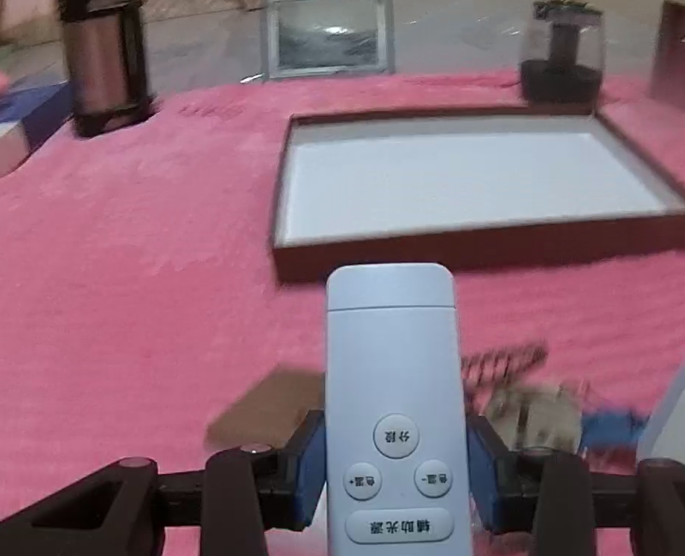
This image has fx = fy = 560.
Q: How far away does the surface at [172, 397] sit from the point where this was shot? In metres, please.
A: About 0.308 metres
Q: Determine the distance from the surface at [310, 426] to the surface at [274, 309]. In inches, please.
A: About 9.6 inches
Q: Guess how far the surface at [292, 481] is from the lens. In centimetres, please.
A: About 10.0 centimetres
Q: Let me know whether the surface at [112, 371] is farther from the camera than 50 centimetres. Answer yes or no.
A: No
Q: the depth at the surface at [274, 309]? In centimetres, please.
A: About 37.2 centimetres
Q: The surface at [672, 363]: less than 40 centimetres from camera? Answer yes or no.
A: Yes
